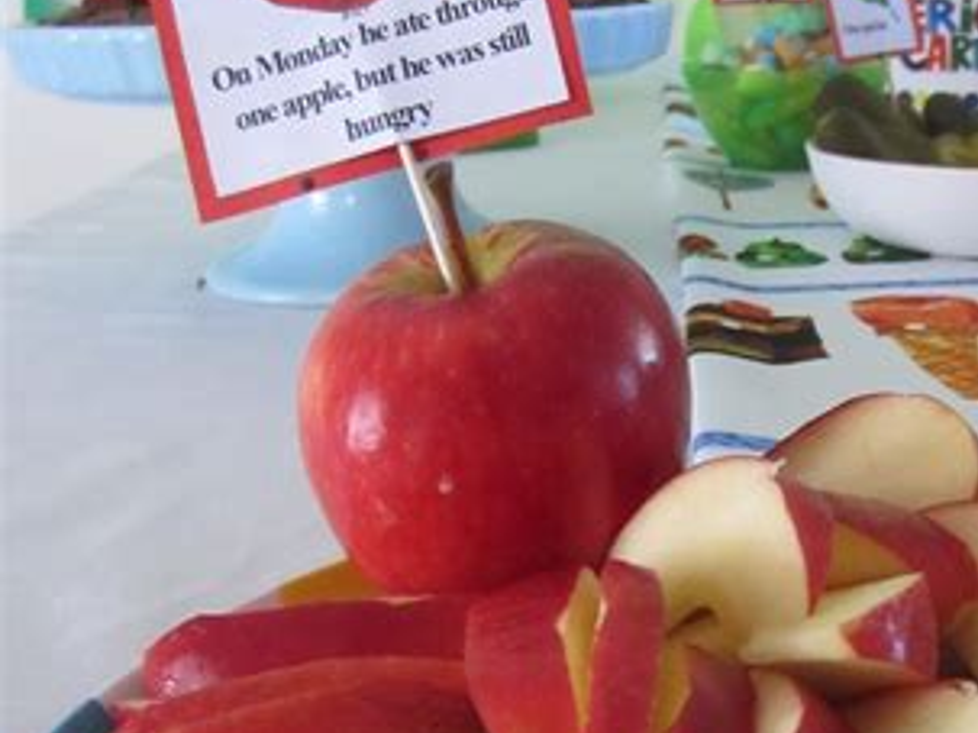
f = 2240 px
Tell me how wide the whole red apple near (x=492, y=408) is. (in inches) Answer: Close to 2.9 inches.
camera to the whole red apple near (x=492, y=408) distance pls
(in inches) Answer: Depth: 16.3 inches.
